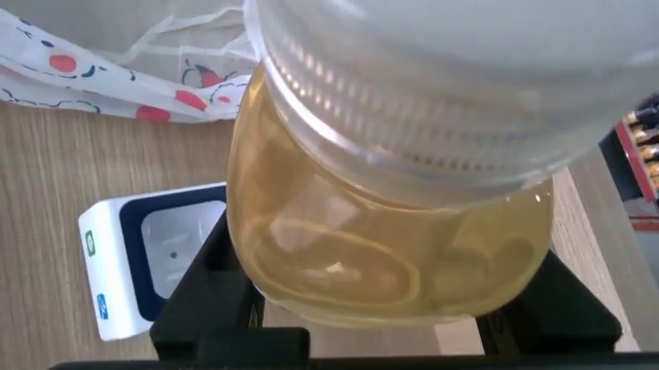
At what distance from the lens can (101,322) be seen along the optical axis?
0.742 ft

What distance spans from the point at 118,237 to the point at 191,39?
0.786ft

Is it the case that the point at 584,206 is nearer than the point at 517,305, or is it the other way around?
the point at 517,305

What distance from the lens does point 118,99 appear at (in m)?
0.257

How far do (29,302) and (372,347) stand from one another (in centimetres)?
33.8

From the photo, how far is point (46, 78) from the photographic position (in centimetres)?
22.7

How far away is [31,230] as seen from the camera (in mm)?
229

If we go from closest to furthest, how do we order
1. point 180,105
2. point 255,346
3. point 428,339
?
1. point 255,346
2. point 180,105
3. point 428,339

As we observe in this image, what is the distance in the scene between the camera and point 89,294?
0.240 metres

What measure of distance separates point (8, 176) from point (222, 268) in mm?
245

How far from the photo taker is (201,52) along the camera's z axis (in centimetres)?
36.4

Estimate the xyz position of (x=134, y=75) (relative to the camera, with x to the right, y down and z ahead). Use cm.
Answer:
(-14.2, -7.9, 24.3)

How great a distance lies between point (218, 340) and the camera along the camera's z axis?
0.064m

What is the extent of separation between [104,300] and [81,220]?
0.061 meters

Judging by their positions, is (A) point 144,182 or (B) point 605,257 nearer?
(B) point 605,257

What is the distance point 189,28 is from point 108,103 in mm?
147

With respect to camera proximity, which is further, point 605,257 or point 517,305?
point 605,257

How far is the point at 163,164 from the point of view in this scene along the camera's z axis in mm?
306

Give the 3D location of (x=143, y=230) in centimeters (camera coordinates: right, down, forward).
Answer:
(-12.6, 3.2, 22.6)

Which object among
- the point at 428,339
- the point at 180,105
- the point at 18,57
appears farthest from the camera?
the point at 428,339

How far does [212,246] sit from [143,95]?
0.727ft

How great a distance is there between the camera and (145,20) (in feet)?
1.090

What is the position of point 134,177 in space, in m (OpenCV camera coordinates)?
(-0.167, -0.005, 0.285)
